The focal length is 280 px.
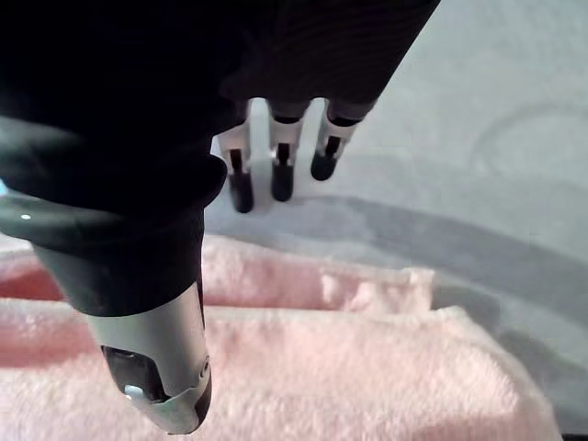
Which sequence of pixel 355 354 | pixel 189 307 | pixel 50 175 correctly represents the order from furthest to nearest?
pixel 355 354
pixel 189 307
pixel 50 175

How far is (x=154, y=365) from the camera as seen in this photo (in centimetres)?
6.7

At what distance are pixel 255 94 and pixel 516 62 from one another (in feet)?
0.598

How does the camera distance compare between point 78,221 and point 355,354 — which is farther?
point 355,354

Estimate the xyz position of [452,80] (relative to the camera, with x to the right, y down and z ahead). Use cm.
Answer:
(9.7, -8.8, 16.2)

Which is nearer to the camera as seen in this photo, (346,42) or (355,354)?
(346,42)

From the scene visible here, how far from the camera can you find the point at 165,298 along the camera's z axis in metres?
0.061

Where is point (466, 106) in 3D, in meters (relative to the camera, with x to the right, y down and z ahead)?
(0.107, -0.075, 0.165)

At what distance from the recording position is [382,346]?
0.535 ft

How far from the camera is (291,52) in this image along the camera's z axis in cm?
6.1

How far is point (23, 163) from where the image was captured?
4.4cm

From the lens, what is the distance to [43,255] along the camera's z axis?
2.08 inches

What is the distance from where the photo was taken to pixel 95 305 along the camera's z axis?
5.8 centimetres

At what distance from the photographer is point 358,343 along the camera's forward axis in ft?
0.536

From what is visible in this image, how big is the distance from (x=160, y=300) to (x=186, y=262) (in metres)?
0.010

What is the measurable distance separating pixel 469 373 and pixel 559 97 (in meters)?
0.171

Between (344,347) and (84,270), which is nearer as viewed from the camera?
(84,270)

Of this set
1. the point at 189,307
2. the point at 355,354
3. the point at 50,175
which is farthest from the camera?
the point at 355,354

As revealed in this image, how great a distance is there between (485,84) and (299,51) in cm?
16.0

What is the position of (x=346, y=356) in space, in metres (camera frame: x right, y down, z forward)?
(0.035, 0.072, 0.160)

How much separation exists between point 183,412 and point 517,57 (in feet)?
0.785

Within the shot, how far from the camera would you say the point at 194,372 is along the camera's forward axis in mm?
76

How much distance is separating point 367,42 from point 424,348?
16.2 centimetres
